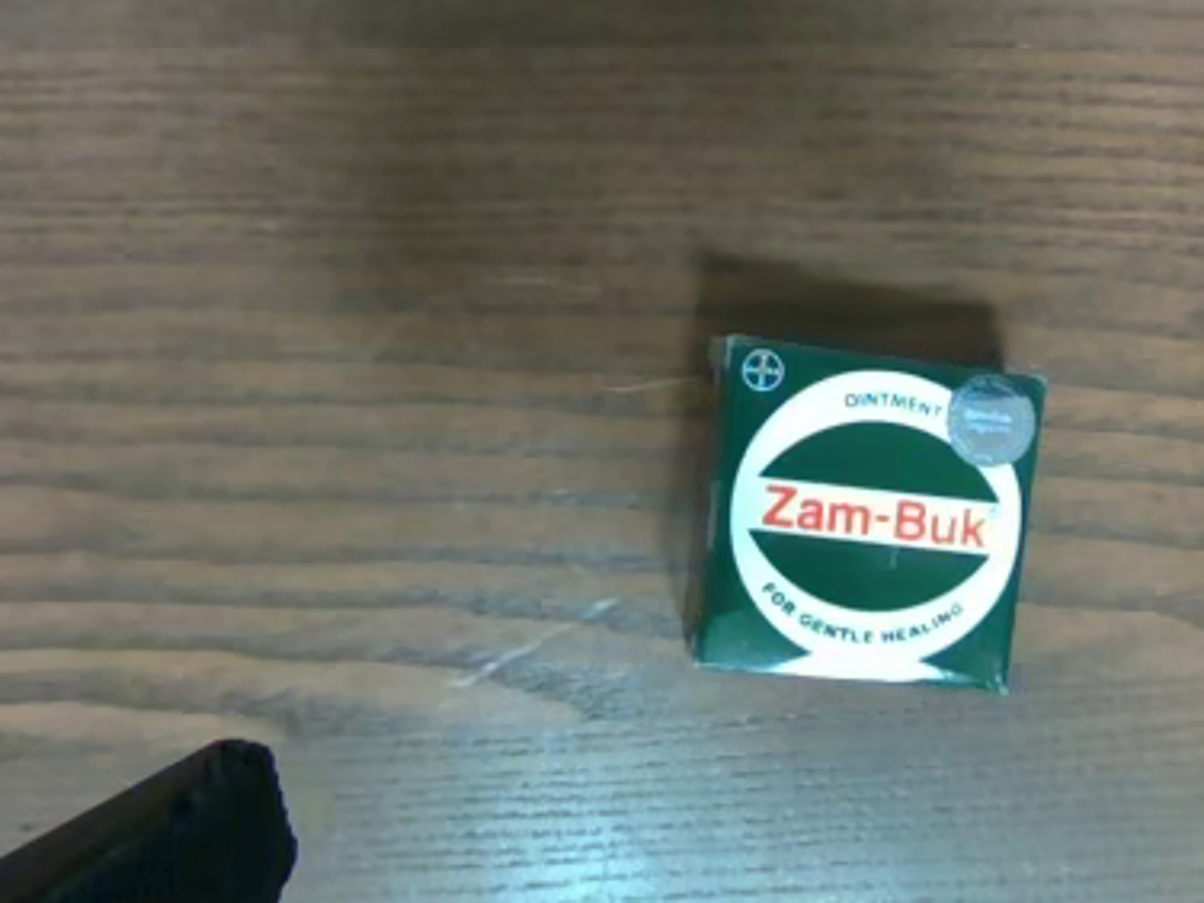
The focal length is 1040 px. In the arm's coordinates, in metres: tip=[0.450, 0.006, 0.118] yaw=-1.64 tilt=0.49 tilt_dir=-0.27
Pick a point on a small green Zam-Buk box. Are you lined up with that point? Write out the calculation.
Small green Zam-Buk box: at (866, 513)
Where the gripper would land: (694, 613)
Error right in the picture ≈ 0.032 m
Error up in the picture ≈ 0.018 m
Picture right, in the arm's axes = (cos(yaw), sin(yaw)) = (cos(-1.64), sin(-1.64)) = (-0.069, -0.998)
Picture up, in the arm's axes = (-sin(yaw), cos(yaw)) = (0.998, -0.069)
Move = error right × picture right + error up × picture up = 0.032 × (-0.069, -0.998) + 0.018 × (0.998, -0.069) = (0.016, -0.033) m
Goal = tip + move = (0.450, 0.006) + (0.016, -0.033) = (0.466, -0.027) m
Distance to move = √(0.016² + (-0.033)²) = 0.037 m
Lined up (within 0.02 m)? 0.037 ≥ 0.02, so no
